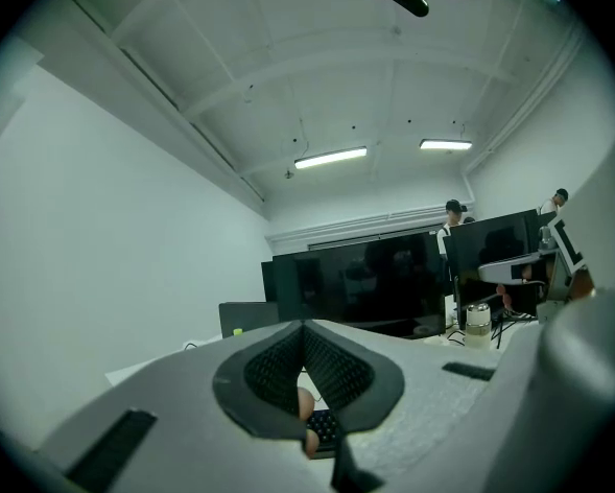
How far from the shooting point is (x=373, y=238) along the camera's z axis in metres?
3.728

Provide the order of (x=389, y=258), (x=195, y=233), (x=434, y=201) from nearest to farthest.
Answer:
(x=389, y=258) → (x=195, y=233) → (x=434, y=201)

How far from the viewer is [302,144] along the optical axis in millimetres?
2638

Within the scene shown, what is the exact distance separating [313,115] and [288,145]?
0.746m

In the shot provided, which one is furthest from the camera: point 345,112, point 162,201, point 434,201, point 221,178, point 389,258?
point 434,201

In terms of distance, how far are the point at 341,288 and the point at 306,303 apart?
0.465 ft

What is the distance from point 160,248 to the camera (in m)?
1.081

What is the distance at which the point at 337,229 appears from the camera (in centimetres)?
344.9

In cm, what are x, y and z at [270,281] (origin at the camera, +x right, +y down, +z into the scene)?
(-19.3, 18.7, 81.2)

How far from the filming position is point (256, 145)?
8.199 feet

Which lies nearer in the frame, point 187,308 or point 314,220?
point 187,308

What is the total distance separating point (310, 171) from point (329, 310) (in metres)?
3.424

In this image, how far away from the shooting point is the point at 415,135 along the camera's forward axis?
232.4cm

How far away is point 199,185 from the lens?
66.04 inches

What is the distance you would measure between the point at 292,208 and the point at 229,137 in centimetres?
212.1

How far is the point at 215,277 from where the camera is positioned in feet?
5.722

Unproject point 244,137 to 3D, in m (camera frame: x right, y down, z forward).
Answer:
(-1.066, -1.897, 2.271)

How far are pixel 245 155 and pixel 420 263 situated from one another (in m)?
3.262

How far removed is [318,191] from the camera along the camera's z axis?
3736mm

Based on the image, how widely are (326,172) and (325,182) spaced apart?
1.061ft

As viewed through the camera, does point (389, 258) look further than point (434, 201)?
No

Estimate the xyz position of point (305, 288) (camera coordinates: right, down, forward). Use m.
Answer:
(-0.007, 0.156, 0.569)

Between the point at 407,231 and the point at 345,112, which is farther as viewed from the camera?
the point at 407,231
